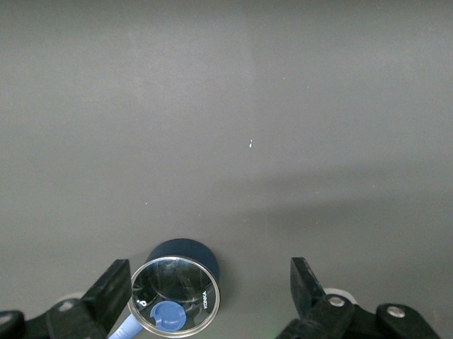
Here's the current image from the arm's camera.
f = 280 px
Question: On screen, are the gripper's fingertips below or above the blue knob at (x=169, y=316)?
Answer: above

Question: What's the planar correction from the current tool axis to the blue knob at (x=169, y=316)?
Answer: left 3.7in, then down 8.4in

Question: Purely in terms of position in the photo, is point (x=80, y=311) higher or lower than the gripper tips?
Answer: lower

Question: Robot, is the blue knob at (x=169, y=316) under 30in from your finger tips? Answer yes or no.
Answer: yes

